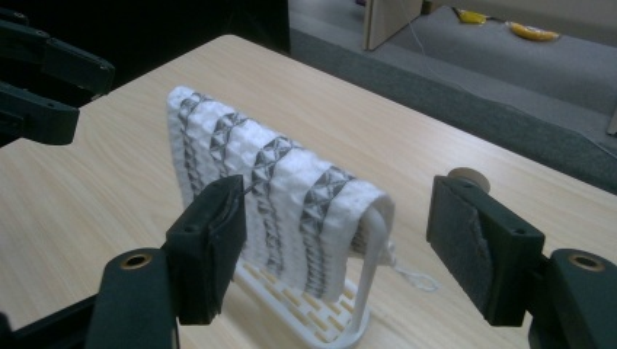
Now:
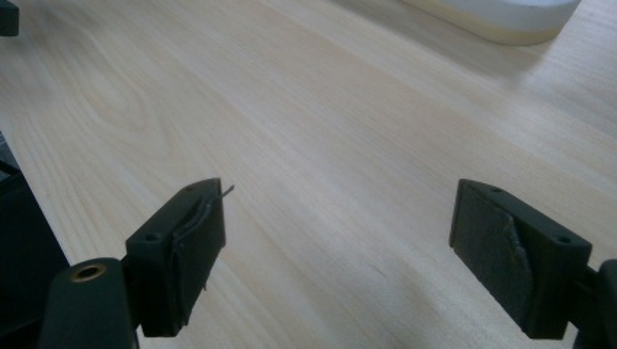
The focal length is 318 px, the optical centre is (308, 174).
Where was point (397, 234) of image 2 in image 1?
out of view
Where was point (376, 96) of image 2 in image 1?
out of view
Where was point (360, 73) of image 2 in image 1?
out of view
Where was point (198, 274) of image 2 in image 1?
on the gripper
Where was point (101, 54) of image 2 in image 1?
out of view
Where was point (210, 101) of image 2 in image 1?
out of view
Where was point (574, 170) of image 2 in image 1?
out of view
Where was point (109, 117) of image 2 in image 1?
out of view
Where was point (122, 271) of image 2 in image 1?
on the gripper
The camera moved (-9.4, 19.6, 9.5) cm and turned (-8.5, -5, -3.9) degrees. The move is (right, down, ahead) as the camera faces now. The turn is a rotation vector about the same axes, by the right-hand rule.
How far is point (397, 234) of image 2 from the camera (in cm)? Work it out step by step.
Match in image 1: out of view, so can't triangulate
Estimated depth ≈ 13.8 cm
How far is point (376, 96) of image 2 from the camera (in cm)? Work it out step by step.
Match in image 1: out of view, so can't triangulate
Estimated depth ≈ 18.1 cm
